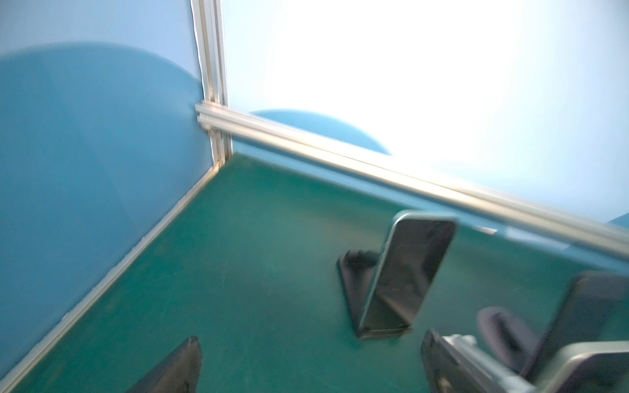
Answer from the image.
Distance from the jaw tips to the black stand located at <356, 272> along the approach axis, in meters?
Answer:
0.194m along the approach axis.
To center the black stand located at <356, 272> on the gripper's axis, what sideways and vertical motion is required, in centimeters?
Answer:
It's 7.0cm to the right and 12.8cm down.
